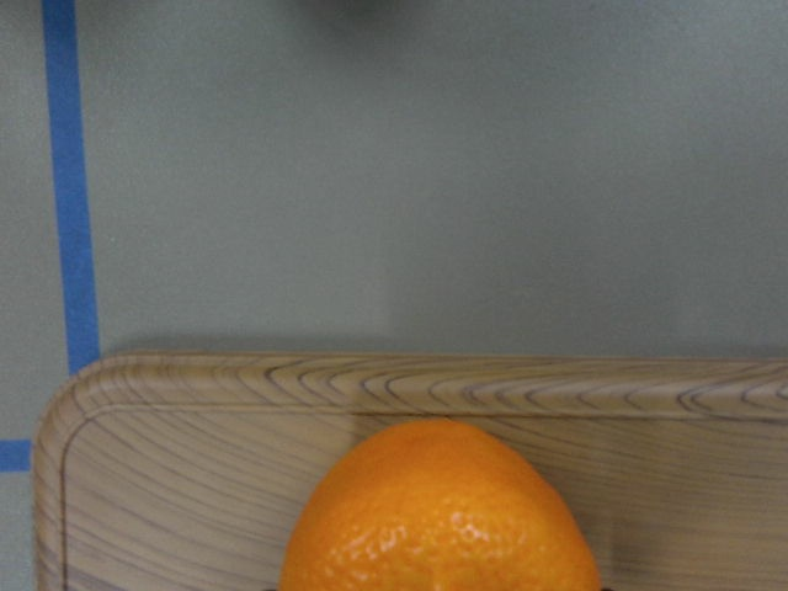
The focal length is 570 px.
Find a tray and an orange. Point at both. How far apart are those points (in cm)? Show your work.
Tray: at (179, 462), depth ≈ 15.9 cm
Orange: at (431, 505), depth ≈ 11.6 cm
Offset in the image plane ≈ 6.7 cm
Depth offset = 15.9 - 11.6 = 4.3 cm
Straight-line distance = sqrt(offset in the image plane^2 + depth offset^2) = sqrt(6.7^2 + 4.3^2) = 8.0 cm
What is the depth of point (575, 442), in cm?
15.6
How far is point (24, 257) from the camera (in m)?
0.170
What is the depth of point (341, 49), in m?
0.166
